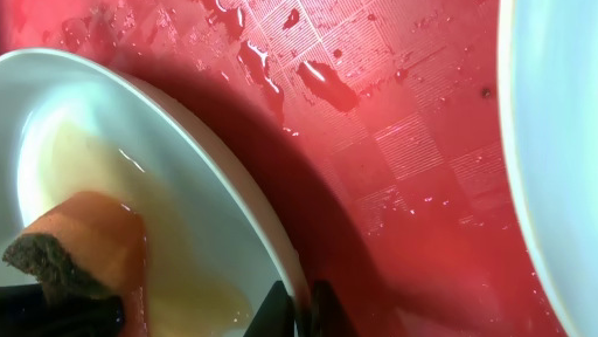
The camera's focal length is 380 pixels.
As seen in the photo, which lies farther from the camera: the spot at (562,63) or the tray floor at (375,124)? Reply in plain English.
It's the tray floor at (375,124).
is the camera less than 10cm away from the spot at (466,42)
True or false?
true
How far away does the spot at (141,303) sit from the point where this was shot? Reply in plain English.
About 14.6cm from the camera.
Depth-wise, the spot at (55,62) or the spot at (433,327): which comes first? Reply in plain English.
Should be the spot at (433,327).
